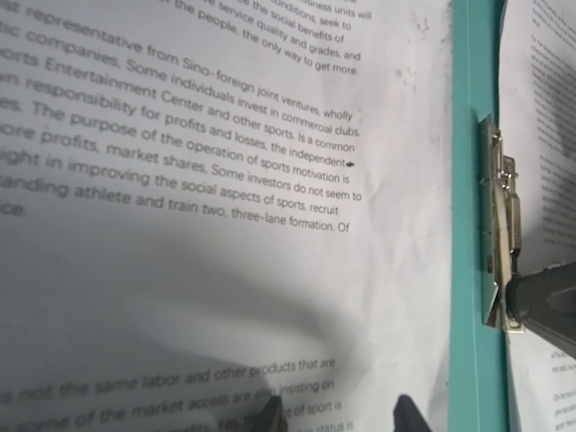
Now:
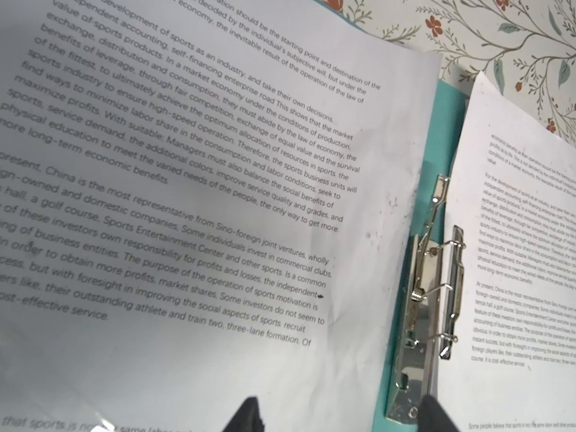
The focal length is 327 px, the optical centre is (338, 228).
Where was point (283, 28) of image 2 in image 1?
out of view
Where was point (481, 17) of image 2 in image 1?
out of view
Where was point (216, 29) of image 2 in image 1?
out of view
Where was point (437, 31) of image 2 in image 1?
out of view
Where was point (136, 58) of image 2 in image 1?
out of view
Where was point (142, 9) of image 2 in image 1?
out of view
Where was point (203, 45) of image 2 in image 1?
out of view
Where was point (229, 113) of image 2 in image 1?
out of view
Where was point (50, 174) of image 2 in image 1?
out of view
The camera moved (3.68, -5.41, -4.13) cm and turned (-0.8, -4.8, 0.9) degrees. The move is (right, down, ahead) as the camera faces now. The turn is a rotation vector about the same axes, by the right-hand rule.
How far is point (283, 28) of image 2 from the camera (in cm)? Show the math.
Match in image 1: out of view, so can't triangulate
Depth ≈ 17.7 cm
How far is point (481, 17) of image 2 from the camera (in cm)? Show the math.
Match in image 1: out of view, so can't triangulate
Depth ≈ 25.8 cm
